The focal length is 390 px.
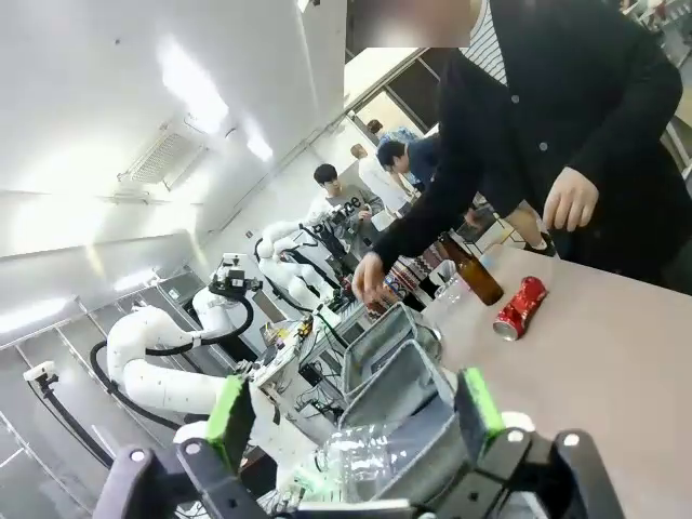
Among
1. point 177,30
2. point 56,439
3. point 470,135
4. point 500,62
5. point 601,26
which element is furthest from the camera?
point 56,439

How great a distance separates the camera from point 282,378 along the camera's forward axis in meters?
2.649

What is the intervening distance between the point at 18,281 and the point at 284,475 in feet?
9.858

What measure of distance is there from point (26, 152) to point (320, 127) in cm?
444.3

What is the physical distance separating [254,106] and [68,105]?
81.12 inches

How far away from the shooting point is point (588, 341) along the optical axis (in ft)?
1.571

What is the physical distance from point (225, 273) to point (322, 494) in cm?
73.3

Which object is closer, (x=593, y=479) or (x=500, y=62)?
(x=593, y=479)

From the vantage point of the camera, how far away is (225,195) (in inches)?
191.53

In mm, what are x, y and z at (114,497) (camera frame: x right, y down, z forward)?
(-53, 53, 67)

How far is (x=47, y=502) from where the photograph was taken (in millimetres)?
2005

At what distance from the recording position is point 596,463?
3.04 inches

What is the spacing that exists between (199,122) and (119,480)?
3.372 metres

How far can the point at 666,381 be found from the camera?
0.314 m

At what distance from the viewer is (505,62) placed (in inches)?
23.71

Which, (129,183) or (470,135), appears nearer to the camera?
(470,135)

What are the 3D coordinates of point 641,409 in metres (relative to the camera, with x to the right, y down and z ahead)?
(0.321, 0.155, 0.318)

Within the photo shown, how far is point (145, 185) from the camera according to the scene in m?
3.072

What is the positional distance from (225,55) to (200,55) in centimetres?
25.9

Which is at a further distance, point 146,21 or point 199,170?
point 199,170

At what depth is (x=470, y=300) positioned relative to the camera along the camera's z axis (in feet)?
3.042

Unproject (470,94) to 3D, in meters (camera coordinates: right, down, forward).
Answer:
(0.248, -0.345, 0.702)

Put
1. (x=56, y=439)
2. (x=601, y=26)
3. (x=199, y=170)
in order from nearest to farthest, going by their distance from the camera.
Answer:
(x=601, y=26), (x=56, y=439), (x=199, y=170)
